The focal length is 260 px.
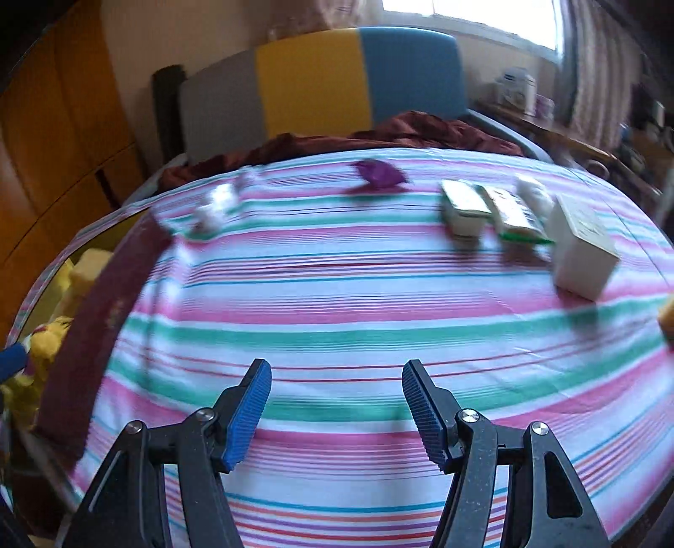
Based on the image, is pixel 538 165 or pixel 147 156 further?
pixel 147 156

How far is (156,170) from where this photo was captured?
3.665 feet

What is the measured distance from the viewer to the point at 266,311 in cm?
17.5

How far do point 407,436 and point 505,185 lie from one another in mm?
339

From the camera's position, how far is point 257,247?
0.230 metres

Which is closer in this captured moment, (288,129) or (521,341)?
(521,341)

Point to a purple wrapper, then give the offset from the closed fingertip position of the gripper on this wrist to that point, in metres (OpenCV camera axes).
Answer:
(379, 173), offset (0.048, -0.172, 0.135)

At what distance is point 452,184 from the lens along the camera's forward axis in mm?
222

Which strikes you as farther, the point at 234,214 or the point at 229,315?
the point at 234,214

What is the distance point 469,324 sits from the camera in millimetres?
150

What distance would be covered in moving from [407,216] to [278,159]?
0.302m

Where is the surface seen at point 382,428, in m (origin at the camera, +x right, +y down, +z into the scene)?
(0.023, 0.066, 0.114)

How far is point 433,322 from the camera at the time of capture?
155 millimetres

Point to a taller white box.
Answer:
[584, 253]

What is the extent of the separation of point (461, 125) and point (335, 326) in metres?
0.683

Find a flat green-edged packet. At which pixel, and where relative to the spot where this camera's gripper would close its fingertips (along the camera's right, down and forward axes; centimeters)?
[520,219], offset (17.2, -10.7, 5.9)

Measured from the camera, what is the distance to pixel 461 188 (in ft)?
0.708

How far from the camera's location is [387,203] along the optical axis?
0.259m

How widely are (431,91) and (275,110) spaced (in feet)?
1.845

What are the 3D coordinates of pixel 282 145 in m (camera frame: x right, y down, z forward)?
(-0.098, -0.275, 0.411)

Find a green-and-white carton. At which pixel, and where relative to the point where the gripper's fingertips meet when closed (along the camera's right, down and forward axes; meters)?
[466,211], offset (0.109, -0.107, 0.061)
